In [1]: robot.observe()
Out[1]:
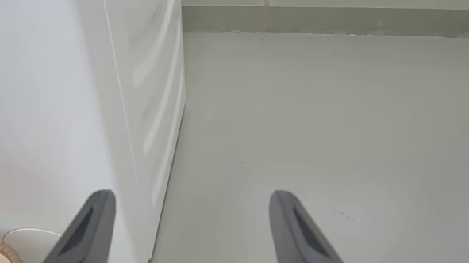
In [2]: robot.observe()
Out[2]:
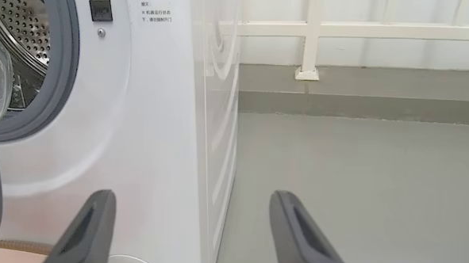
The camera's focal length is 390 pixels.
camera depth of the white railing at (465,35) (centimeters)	118.6
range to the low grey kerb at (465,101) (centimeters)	120.5
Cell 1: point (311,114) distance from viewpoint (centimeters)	77.9
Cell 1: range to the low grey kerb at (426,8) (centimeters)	106.4
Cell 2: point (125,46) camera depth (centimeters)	39.6
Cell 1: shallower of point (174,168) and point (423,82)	point (174,168)
